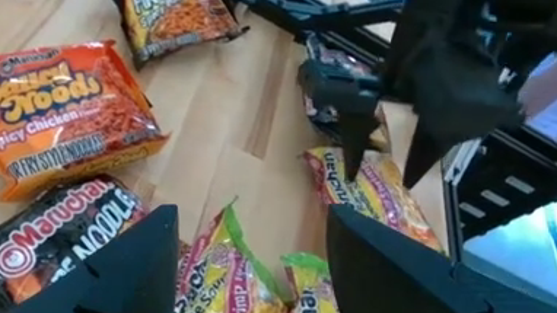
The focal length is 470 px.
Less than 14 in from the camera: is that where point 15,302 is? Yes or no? Yes.
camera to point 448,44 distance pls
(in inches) It's roughly 14.3 in from the lens.
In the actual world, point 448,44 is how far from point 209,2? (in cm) Approximately 23.6 cm.
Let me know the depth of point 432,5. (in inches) The depth is 14.1 in.
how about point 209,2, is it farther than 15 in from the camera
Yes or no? Yes.
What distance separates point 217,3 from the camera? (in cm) Roughly 48.1 cm from the viewpoint.
